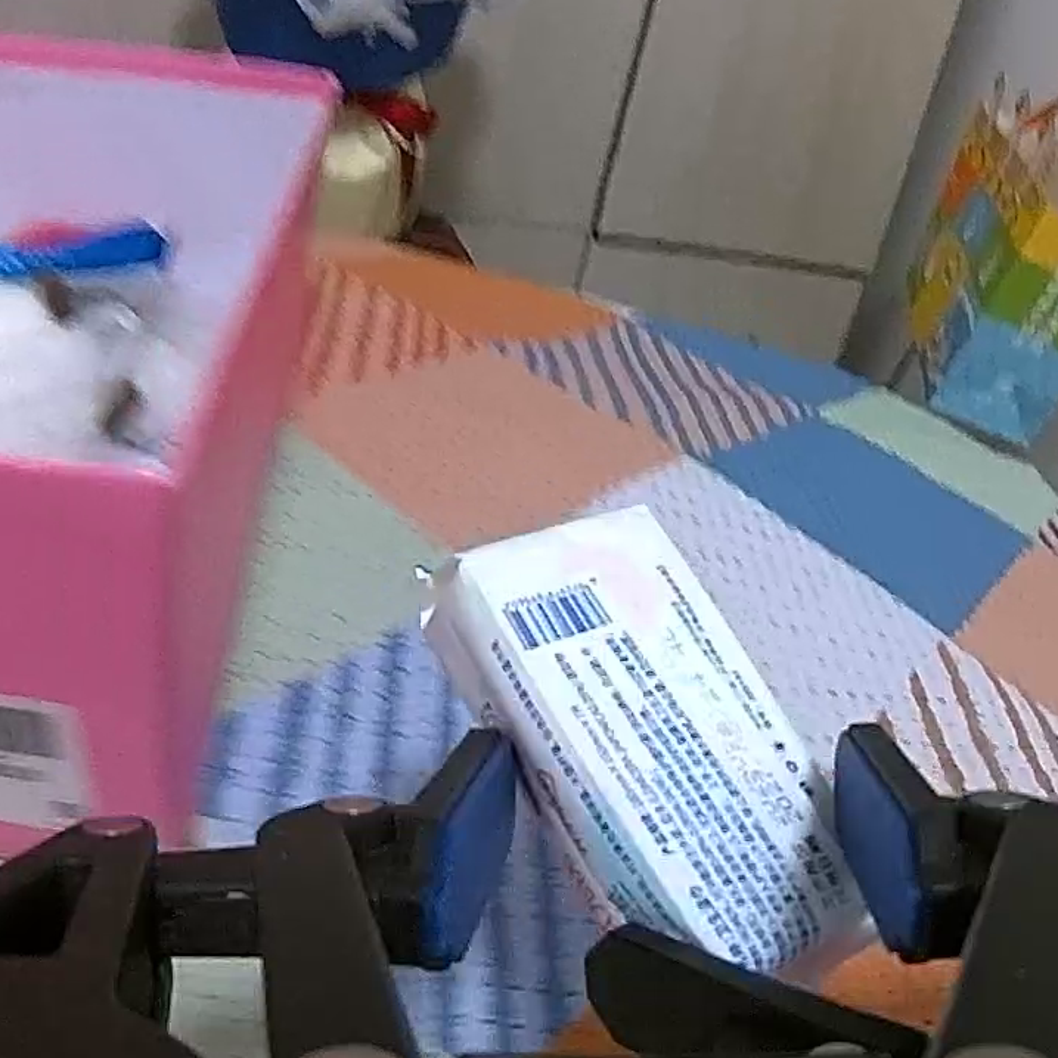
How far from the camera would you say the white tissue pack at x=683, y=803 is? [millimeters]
151mm
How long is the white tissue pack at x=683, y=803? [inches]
3.0in
